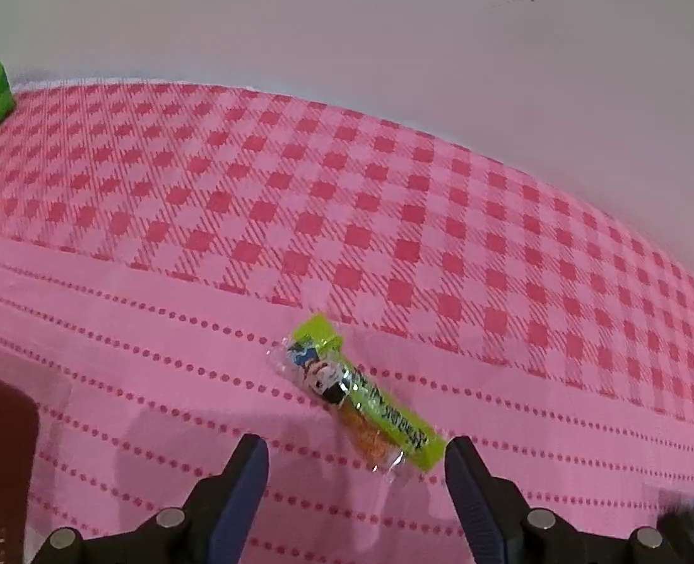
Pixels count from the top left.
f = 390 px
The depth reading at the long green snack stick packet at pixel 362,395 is 13.7 cm.
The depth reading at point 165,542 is 5.8 cm.
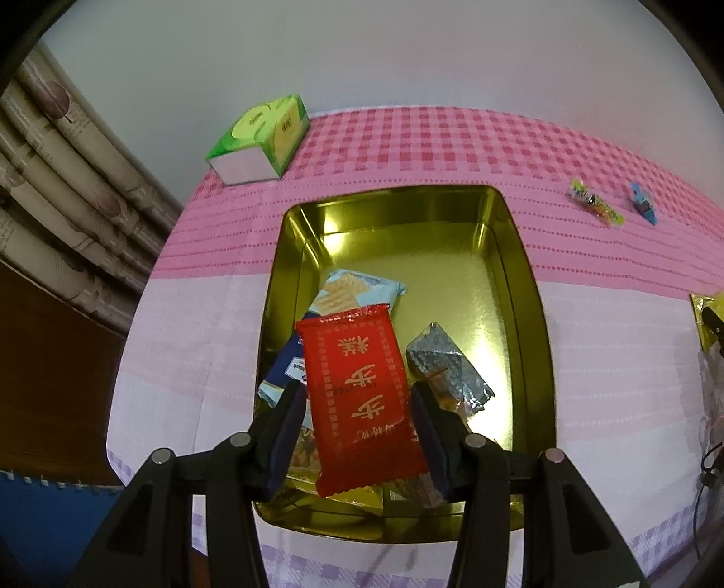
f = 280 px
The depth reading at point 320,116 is 36.5 cm.
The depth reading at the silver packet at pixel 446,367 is 15.3 cm.
